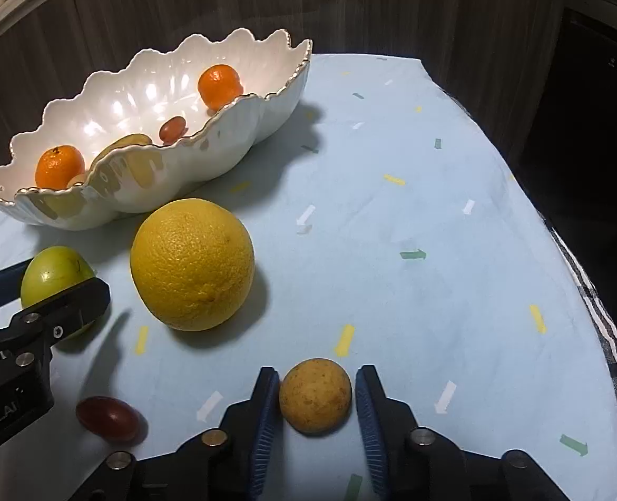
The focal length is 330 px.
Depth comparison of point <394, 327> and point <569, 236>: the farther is point <569, 236>.
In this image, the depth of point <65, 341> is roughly 13.8 centimetres.
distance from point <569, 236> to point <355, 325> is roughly 63.7 centimetres
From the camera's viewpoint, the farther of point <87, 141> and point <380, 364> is point <87, 141>.
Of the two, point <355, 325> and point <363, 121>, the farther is point <363, 121>.
